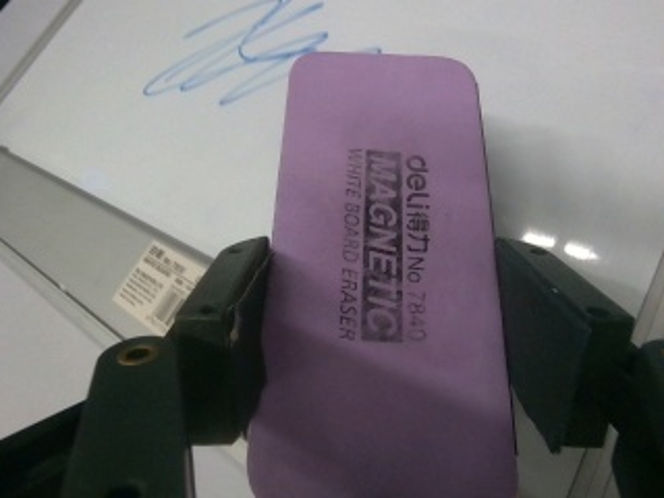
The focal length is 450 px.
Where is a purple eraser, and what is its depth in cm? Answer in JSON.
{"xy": [382, 422], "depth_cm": 8.2}
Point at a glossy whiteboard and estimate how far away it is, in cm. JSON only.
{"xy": [142, 108], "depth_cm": 25.8}
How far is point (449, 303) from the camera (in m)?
0.090
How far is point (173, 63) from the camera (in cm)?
26.5
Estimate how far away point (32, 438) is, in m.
0.059
